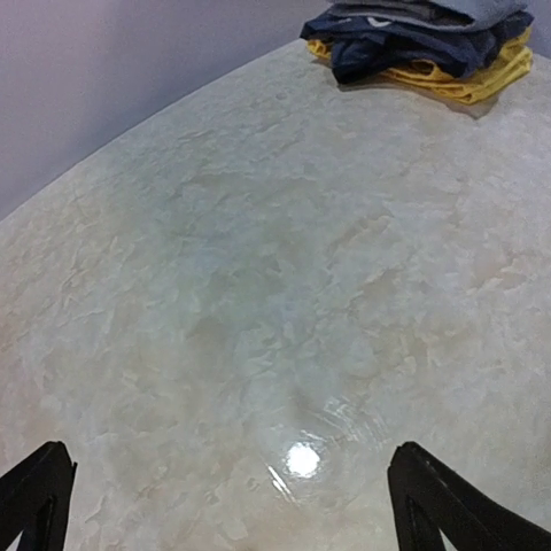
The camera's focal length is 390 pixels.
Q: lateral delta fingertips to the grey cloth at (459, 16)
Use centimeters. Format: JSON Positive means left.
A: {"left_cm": -23.5}
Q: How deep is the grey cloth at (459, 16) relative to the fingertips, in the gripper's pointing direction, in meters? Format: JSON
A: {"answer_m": 0.315}
